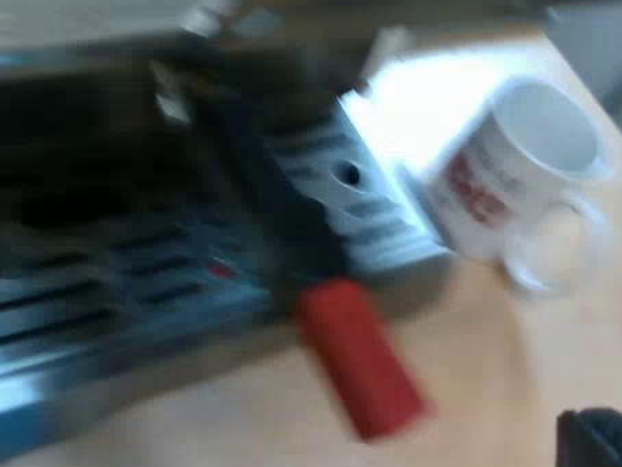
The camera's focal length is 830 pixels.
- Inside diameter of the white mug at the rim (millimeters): 77mm
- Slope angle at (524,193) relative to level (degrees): 88°
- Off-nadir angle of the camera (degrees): 43°
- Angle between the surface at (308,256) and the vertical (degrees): 84°
